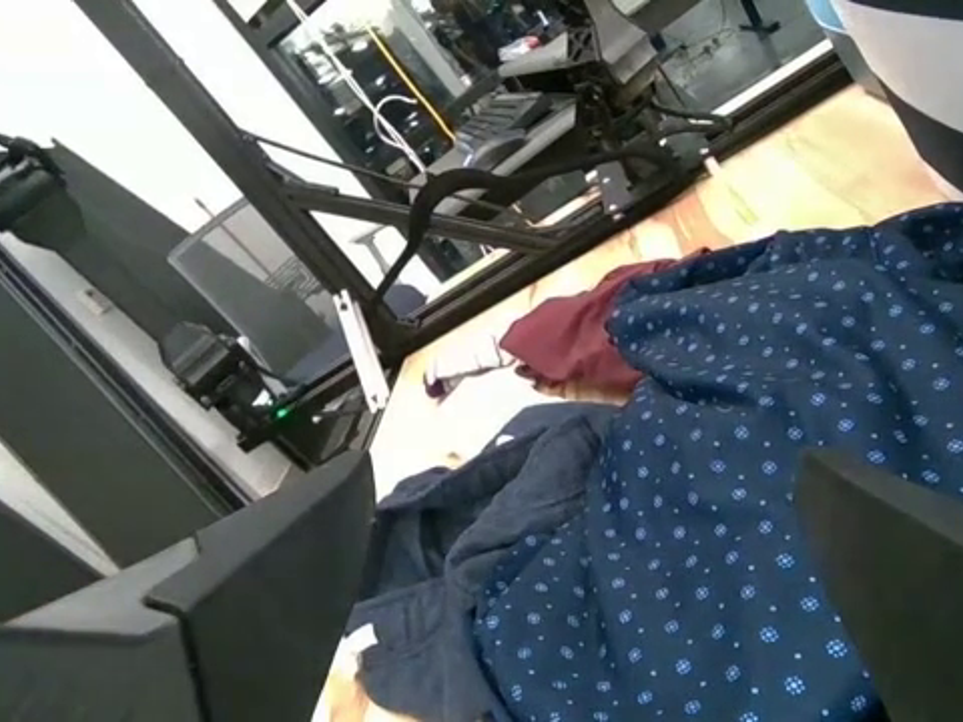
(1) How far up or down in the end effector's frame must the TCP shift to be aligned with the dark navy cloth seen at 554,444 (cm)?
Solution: Go 10.4 centimeters down.
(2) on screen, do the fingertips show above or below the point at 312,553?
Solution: In the shot, the fingertips are above the point at 312,553.
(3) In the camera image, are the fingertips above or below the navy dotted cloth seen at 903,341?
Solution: In the camera image, the fingertips are below the navy dotted cloth seen at 903,341.
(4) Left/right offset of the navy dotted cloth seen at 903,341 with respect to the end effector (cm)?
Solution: Something like 11.9 centimeters right.
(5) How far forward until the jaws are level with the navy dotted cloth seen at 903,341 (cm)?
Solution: I'd say 11.9 centimeters.
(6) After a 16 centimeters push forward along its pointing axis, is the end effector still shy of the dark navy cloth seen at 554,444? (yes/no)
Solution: yes
